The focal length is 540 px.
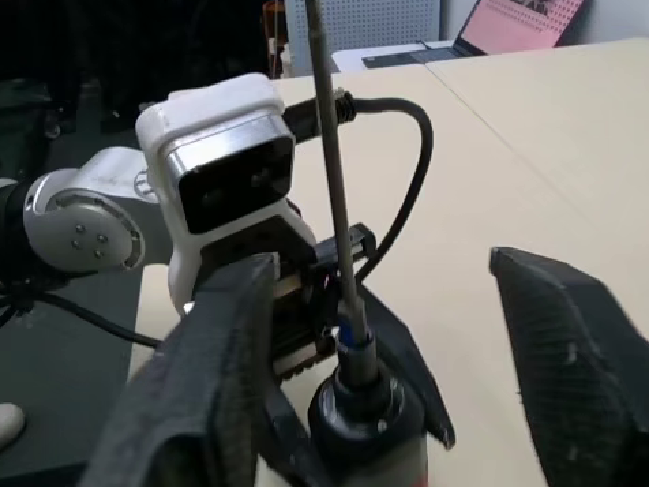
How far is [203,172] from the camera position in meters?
0.160

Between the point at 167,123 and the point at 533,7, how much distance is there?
3.615ft

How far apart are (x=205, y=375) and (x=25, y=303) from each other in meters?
0.296

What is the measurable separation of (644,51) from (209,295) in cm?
95.8

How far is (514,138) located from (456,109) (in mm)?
97

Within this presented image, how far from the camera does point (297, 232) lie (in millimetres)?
204

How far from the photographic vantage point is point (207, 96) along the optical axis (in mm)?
175

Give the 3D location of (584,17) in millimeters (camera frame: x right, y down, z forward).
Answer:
(511, -446, 1018)

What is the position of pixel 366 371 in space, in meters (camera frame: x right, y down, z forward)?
(0.012, 0.036, 0.153)

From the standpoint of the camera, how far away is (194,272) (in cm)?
19.3

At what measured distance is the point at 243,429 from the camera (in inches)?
2.81

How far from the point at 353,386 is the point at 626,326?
9.7 cm

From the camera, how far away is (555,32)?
1.021 metres

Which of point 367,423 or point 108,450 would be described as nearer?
point 108,450

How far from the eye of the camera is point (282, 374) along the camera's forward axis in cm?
23.9

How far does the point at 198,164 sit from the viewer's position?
15.8cm

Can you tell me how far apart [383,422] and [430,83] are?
2.176 ft

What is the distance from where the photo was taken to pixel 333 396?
0.165 meters

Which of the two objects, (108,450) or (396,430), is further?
(396,430)

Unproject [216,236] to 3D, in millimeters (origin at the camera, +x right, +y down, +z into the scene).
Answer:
(-37, -2, 182)
